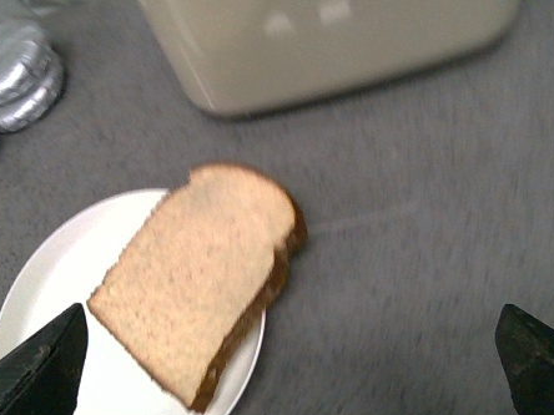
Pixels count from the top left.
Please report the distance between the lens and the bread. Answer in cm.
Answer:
29.8
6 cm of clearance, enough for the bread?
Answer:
no
